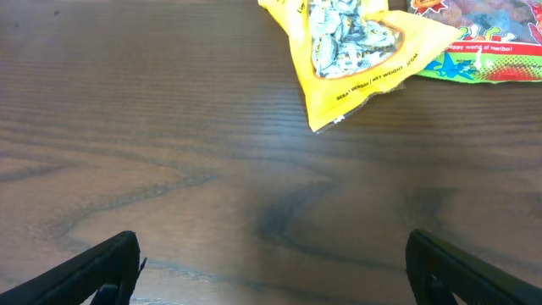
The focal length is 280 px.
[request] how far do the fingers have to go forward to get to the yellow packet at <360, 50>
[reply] 12.7 cm
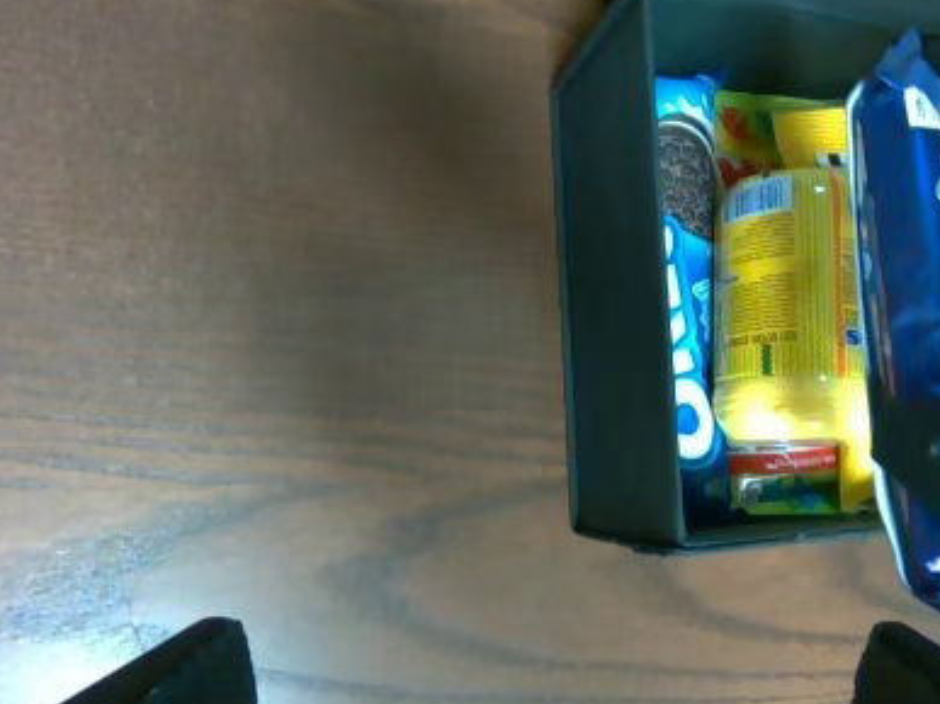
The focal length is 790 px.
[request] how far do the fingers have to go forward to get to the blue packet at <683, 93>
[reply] 23.7 cm
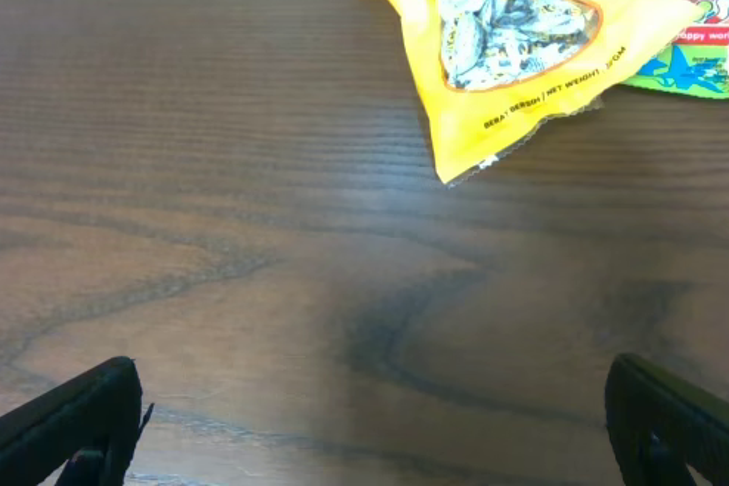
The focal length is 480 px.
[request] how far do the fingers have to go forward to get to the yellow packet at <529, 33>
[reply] 12.8 cm
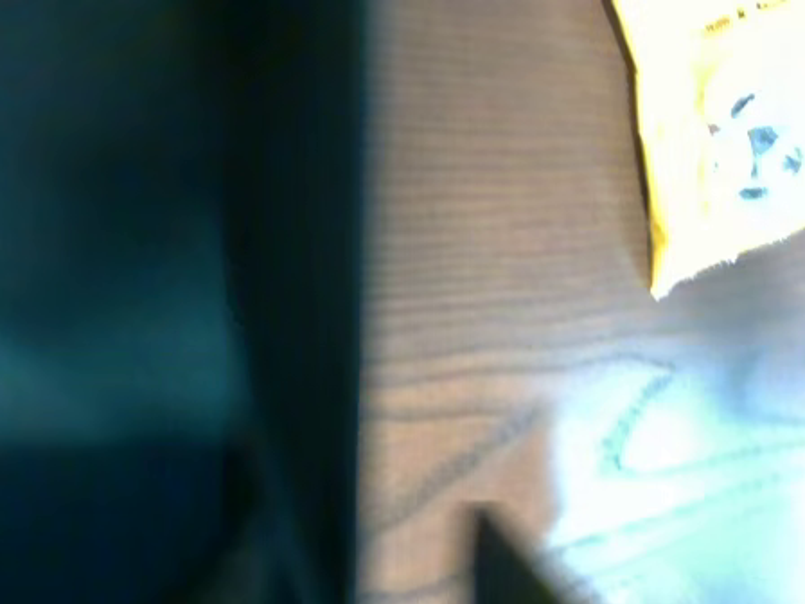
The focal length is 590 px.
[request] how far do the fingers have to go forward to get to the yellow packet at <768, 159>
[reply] 16.0 cm
